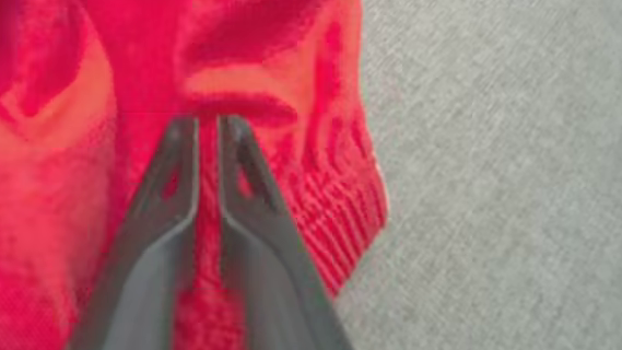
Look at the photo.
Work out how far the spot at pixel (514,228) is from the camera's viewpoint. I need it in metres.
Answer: 0.159
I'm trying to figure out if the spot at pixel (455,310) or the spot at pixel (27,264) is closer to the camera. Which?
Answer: spot at pixel (27,264)
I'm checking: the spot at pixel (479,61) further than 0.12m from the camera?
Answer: yep
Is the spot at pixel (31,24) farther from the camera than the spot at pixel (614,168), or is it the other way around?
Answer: spot at pixel (614,168)
